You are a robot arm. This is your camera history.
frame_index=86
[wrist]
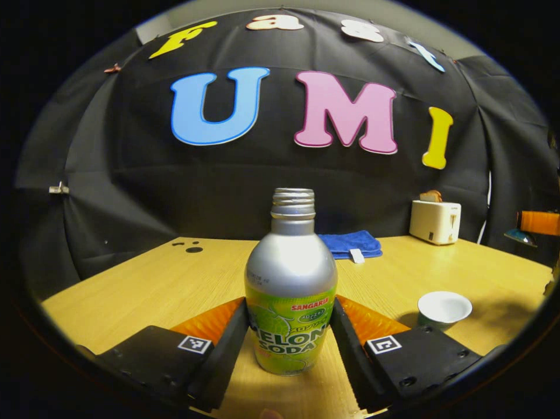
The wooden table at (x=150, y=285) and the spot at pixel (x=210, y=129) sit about 47.2 centimeters from each other.
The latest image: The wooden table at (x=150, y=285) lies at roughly 26.4 centimeters from the camera.
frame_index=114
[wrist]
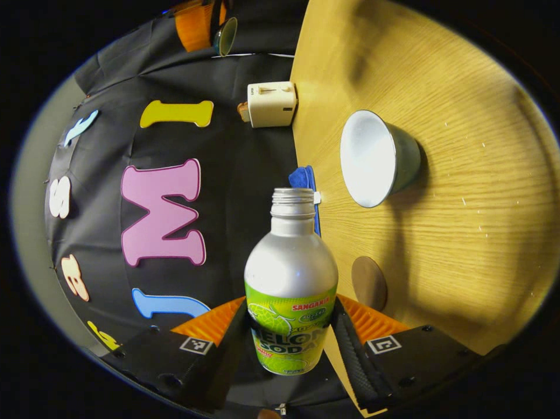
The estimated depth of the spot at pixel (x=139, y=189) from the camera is 47.7 centimeters.
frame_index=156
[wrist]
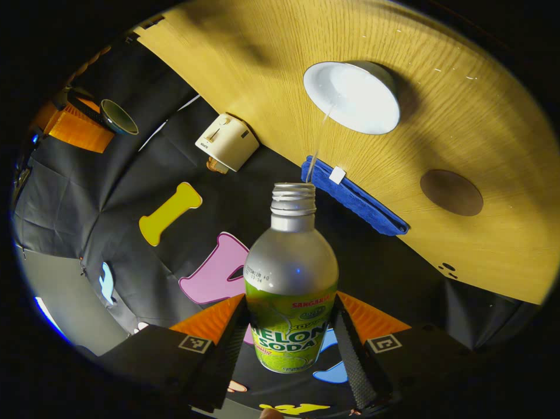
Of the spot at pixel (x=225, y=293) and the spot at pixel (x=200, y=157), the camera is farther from the spot at pixel (x=200, y=157).
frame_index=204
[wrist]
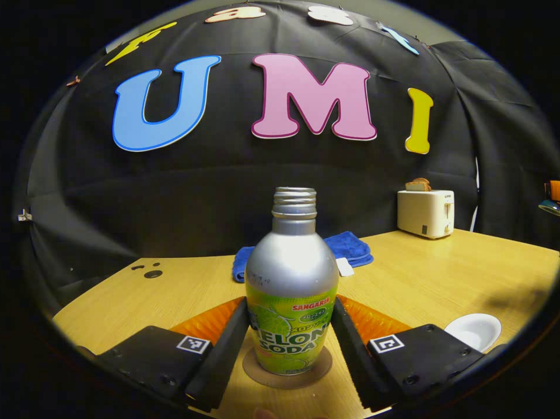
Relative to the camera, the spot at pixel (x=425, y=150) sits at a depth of 49.7 centimeters.
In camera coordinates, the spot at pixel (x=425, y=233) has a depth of 44.3 centimeters.
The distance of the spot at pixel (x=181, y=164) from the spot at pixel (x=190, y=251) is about 26.5 centimeters.
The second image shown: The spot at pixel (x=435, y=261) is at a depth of 10.0 centimeters.
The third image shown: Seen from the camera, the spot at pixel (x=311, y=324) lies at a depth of 9.6 centimeters.
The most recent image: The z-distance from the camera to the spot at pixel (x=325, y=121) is 41.3 centimeters.
